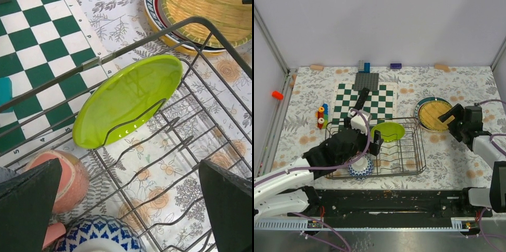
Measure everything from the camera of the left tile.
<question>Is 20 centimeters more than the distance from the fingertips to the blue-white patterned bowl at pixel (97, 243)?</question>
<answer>yes</answer>
